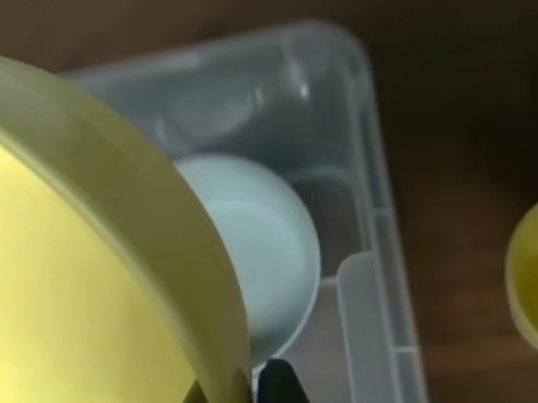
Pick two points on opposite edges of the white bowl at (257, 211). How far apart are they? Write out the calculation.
Actual span ≈ 9.5 cm
Edge pixels: (231, 158), (298, 334)
Apparent span = sqrt((298 - 231)^2 + (334 - 158)^2) = 188 px
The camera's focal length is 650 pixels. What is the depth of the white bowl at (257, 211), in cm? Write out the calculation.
Distance = focal length * actual span / apparent span = 650 * 9.5 / 188 = 32.8 cm
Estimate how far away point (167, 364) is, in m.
0.13
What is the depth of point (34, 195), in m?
0.12
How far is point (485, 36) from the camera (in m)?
0.40
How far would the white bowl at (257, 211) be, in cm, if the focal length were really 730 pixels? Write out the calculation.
Distance = focal length * actual span / apparent span = 730 * 9.5 / 188 = 36.9 cm
